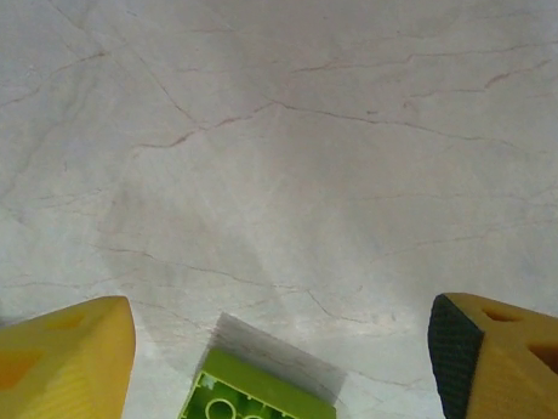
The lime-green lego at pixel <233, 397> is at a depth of 0.20 m.
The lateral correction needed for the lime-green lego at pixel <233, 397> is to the left.
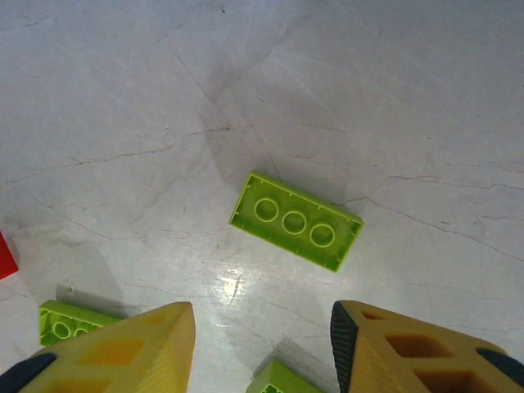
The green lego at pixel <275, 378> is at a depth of 0.19 m.
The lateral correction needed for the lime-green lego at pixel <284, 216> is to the right.
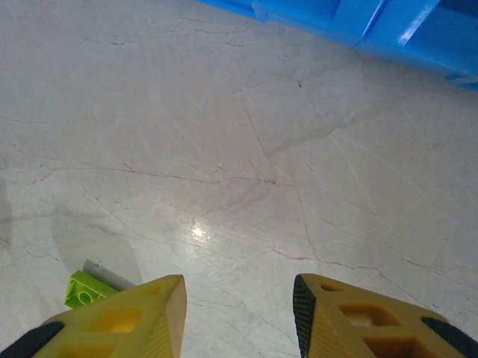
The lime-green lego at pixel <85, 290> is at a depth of 0.23 m.
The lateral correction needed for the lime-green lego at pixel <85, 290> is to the left.
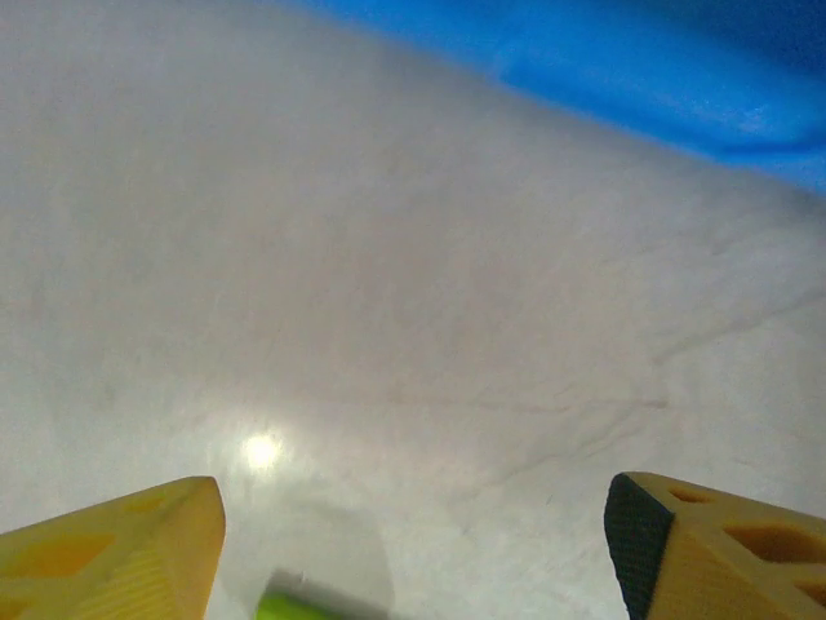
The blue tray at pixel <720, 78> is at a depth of 0.11 m.
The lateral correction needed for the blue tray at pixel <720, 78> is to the right.
